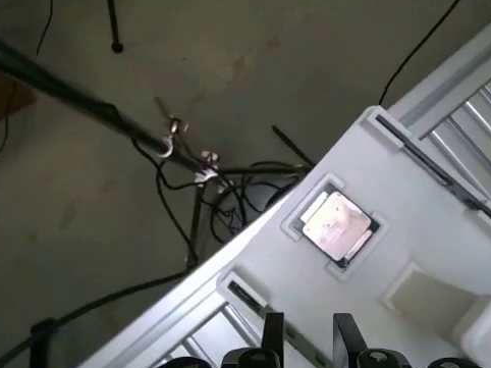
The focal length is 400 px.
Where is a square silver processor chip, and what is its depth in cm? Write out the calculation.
Location: (338, 226)
Endpoints: (311, 204), (360, 246)
Size in pixels = √((360 - 311)² + (246 - 204)²) = 65 px
Physical size ≈ 5.0 cm
Depth = focal length · physical size / size in pixels = 400 · 5.0 / 65 = 30.8 cm
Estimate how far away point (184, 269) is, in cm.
114.1
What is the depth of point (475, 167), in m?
0.336
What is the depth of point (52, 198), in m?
1.206
